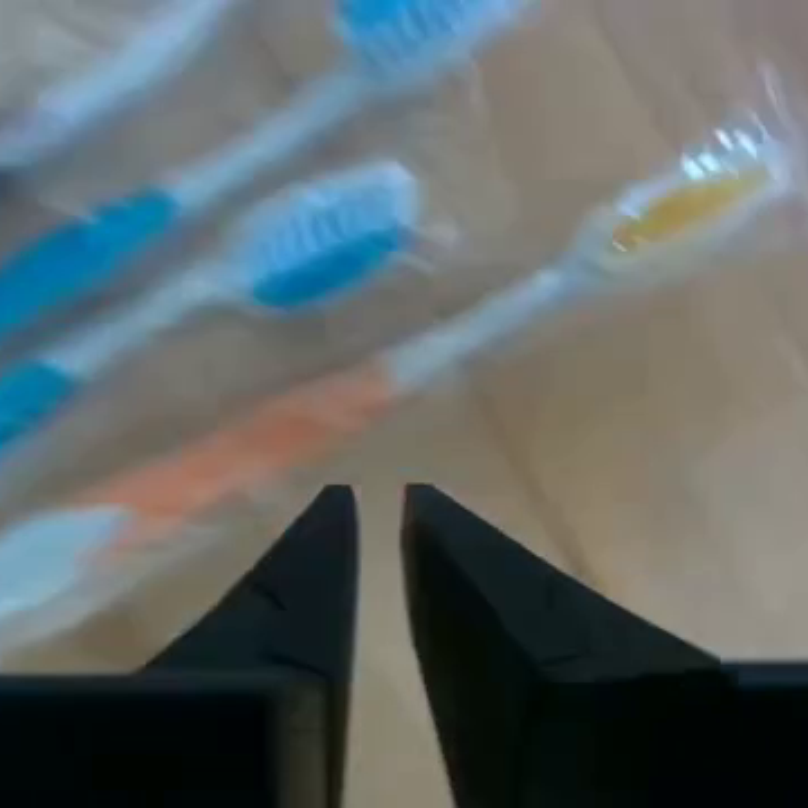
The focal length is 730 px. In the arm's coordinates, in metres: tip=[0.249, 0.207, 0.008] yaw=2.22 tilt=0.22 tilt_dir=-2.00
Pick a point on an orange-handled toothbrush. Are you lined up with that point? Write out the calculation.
Orange-handled toothbrush: at (279, 427)
Going straight down, the gripper lands at: (393, 481)
Error right in the image ≈ -0.020 m
Error up in the image ≈ 0.010 m
Image right, in the arm's axes = (cos(yaw), sin(yaw)) = (cos(2.22), sin(2.22)) = (-0.605, 0.797)
Image up, in the arm's axes = (-sin(yaw), cos(yaw)) = (-0.797, -0.605)
Move = error right · image right + error up · image up = -0.020 · (-0.605, 0.797) + 0.010 · (-0.797, -0.605) = (0.004, -0.022) m
Goal = tip + move = (0.249, 0.207) + (0.004, -0.022) = (0.253, 0.185) m
Distance to move = √(0.004² + (-0.022)²) = 0.022 m
Lined up (within 0.02 m)? 0.022 ≥ 0.02, so no
